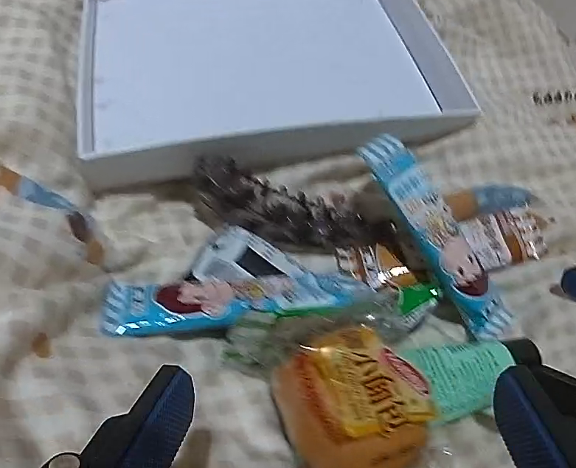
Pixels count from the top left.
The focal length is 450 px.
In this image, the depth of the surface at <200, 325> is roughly twenty centimetres.
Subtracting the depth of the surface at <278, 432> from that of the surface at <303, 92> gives fourteen centimetres.
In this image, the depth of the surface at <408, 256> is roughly twenty-seven centimetres.
